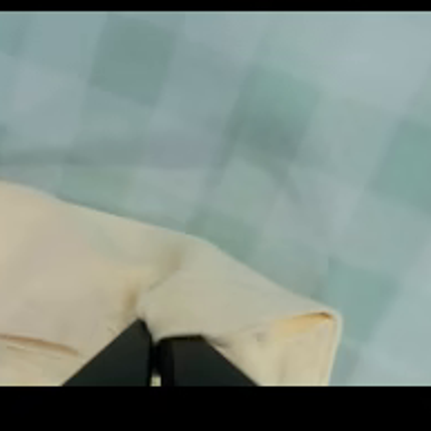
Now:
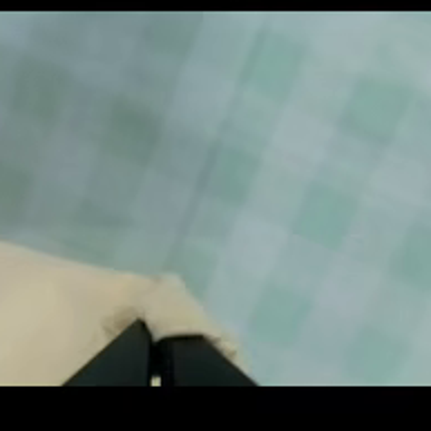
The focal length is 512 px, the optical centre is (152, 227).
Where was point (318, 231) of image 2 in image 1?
[395, 208]
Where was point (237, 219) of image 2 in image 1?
[278, 195]
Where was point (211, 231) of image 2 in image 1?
[241, 210]
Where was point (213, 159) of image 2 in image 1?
[241, 112]
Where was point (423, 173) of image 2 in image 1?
out of view
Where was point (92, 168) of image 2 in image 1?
[74, 132]
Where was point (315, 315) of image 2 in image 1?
[386, 317]
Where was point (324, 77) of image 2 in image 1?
out of view
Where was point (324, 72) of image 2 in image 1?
out of view
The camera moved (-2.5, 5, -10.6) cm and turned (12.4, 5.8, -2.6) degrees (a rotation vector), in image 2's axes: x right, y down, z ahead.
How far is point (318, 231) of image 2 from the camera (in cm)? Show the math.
Match in image 1: (395, 208)
Lens distortion: small
With the camera's turn undone = (395, 208) rotated by (-12.4, -5.8, 2.6) degrees = (336, 328)
Shift in y = 328 - 231 = 97 px
Pixels from centre = 328 - 227 = 101 px
Depth = (focal length * move down - pixels from centre * move ahead) / shift = (512 * 5 - 101 * (-10.6)) / 97 = (2560 - (-1070.6)) / 97 = 3630.6 / 97 = 37.4 cm
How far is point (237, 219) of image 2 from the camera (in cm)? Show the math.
Match in image 1: (278, 195)
Lens distortion: small
With the camera's turn undone = (278, 195) rotated by (-12.4, -5.8, 2.6) degrees = (224, 311)
Shift in y = 311 - 219 = 92 px
Pixels from centre = 311 - 227 = 84 px
Depth = (focal length * move down - pixels from centre * move ahead) / shift = (512 * 5 - 84 * (-10.6)) / 92 = (2560 - (-890.4)) / 92 = 3450.4 / 92 = 37.5 cm
